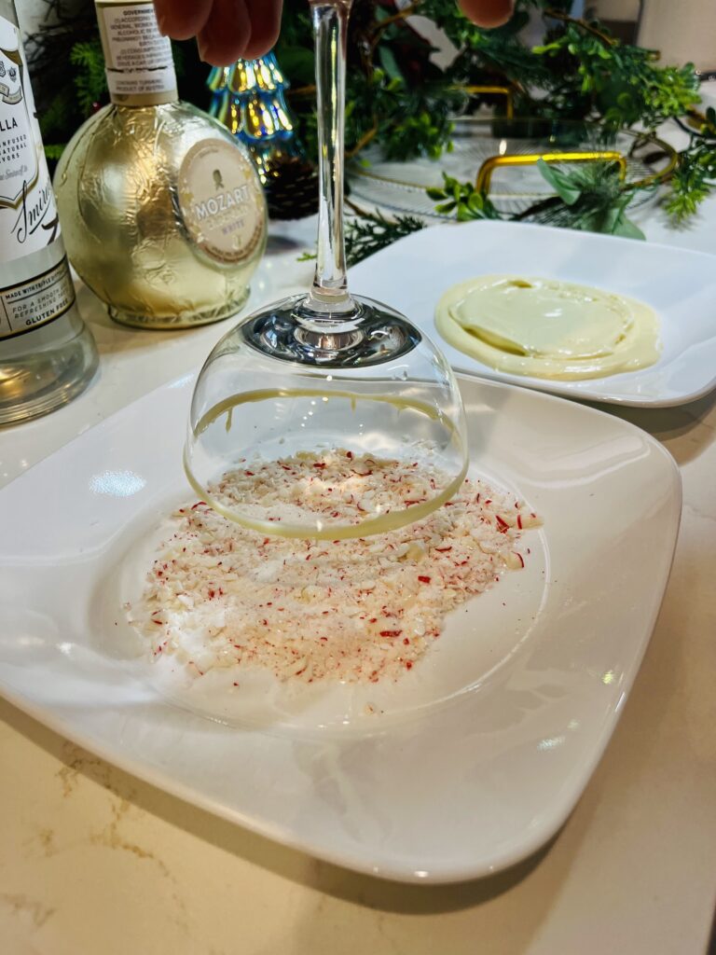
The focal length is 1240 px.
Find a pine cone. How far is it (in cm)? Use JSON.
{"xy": [291, 188], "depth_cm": 76.7}
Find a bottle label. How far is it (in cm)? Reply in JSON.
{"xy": [222, 200], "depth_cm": 63.2}
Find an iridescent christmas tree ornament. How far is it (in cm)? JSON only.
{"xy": [267, 131], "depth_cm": 75.0}
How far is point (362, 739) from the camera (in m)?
0.448
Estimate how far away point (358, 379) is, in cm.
50.3
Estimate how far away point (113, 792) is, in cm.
45.1
